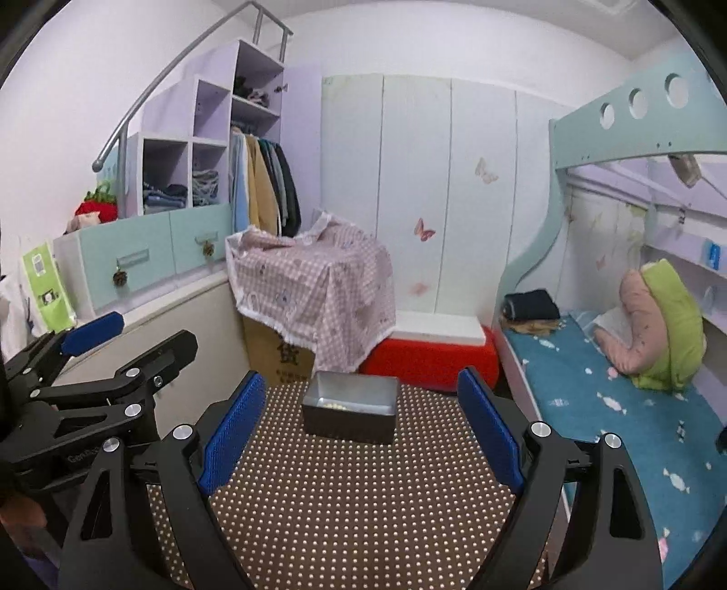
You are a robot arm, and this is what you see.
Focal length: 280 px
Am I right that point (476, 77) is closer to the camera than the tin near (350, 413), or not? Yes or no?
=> No.
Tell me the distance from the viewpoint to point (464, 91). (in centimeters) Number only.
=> 121.5
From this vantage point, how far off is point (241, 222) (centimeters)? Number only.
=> 116.0
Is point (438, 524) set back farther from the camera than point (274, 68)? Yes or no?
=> No.
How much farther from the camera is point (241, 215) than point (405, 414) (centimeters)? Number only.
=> 68.7
